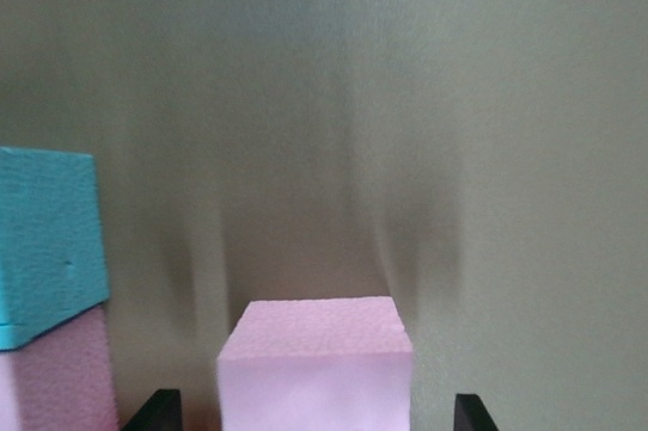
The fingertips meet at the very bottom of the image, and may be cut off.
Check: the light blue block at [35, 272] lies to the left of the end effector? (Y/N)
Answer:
Y
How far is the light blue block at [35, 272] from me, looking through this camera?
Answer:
15 centimeters
